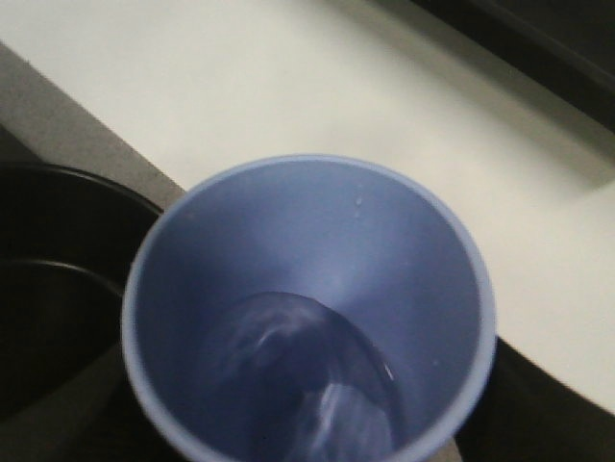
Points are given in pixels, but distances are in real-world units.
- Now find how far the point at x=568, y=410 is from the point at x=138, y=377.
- 71 mm
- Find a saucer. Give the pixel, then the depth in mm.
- Not found
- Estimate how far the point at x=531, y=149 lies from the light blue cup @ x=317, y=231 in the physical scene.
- 277 mm
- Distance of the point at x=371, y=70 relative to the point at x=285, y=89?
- 77 mm
